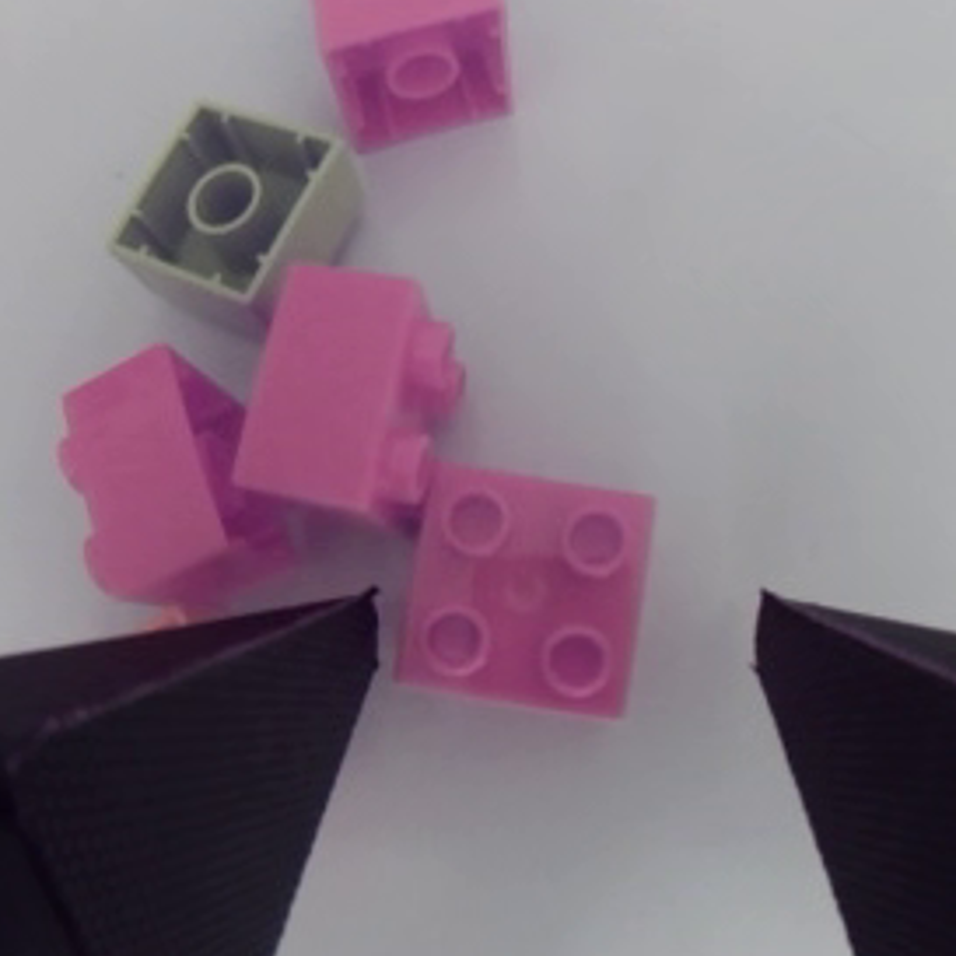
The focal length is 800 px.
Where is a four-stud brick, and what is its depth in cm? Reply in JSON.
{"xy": [530, 590], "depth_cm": 10.5}
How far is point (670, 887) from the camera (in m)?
0.109
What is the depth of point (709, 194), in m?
0.143
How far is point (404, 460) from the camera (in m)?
0.101
